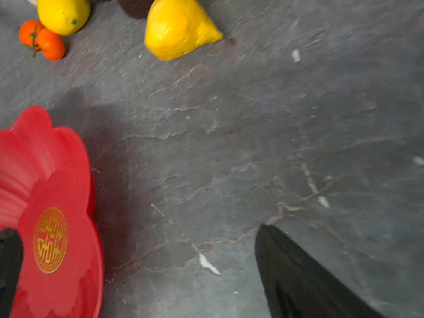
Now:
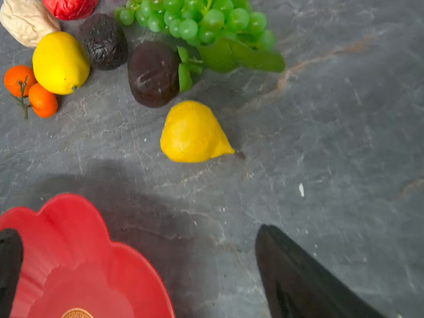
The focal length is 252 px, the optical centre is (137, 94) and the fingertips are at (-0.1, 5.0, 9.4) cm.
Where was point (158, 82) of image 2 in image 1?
out of view
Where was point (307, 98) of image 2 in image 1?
out of view
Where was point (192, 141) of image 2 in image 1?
[168, 22]
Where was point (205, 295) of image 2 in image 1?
[198, 182]
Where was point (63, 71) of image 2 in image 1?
[61, 5]
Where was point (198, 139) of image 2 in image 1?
[175, 17]
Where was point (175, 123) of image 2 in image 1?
[153, 11]
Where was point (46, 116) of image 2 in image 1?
[55, 59]
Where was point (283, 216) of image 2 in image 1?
[277, 87]
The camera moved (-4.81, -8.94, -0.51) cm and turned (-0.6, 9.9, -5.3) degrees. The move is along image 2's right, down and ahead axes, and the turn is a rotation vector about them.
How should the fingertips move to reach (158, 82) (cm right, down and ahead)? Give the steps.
Same point in image 1: out of view, so can't triangulate
Depth by eye ≈ 23.3 cm
Right of the camera = (x − centre x) × depth / focal length = (158 − 137) × 23.3 / 252 = 1.9 cm
Down from the camera = (y − centre y) × depth / focal length = (82 − 94) × 23.3 / 252 = -1.1 cm
Offset = (right, down, depth) − fingertips = (1.9, -1.1, 23.3) − (-0.1, 5.0, 9.4) = (2.0, -6.1, 13.9) cm
Would closing now pinch that exact spot? no
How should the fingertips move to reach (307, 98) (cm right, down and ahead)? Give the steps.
Same point in image 1: out of view, so can't triangulate
Depth by eye ≈ 21.7 cm
Right of the camera = (x − centre x) × depth / focal length = (307 − 137) × 21.7 / 252 = 14.6 cm
Down from the camera = (y − centre y) × depth / focal length = (98 − 94) × 21.7 / 252 = 0.3 cm
Offset = (right, down, depth) − fingertips = (14.6, 0.3, 21.7) − (-0.1, 5.0, 9.4) = (14.7, -4.7, 12.3) cm
Would closing now pinch that exact spot? no
